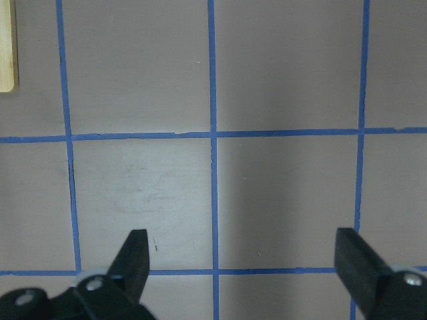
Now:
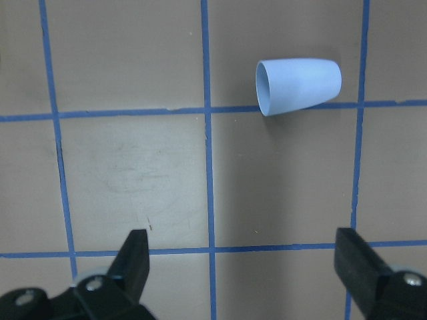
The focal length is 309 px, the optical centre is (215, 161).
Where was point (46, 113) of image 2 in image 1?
[60, 135]
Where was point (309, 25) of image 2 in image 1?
[310, 55]
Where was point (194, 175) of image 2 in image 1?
[199, 197]
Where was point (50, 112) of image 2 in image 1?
[64, 134]
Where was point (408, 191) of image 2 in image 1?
[411, 216]
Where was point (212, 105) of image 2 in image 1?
[218, 130]
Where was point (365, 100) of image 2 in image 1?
[366, 127]
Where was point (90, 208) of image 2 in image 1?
[98, 227]
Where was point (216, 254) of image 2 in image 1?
[220, 276]
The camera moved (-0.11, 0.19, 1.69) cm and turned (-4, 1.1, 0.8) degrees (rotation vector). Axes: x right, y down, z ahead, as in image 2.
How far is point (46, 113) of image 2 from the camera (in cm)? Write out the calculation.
Same point in image 1: (60, 135)
Lens distortion: small
Without the rotation = (60, 135) rotated by (4, -1.1, -0.8) degrees = (51, 115)
Shift in x = 51 - 46 = 5 px, too small to triangulate
Depth ≈ 47.9 cm
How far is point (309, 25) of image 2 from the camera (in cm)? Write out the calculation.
Same point in image 1: (310, 55)
Lens distortion: small
Without the rotation = (310, 55) rotated by (4, -1.1, -0.8) degrees = (304, 30)
Shift in x = 304 - 309 = -5 px, too small to triangulate
Depth ≈ 46.8 cm
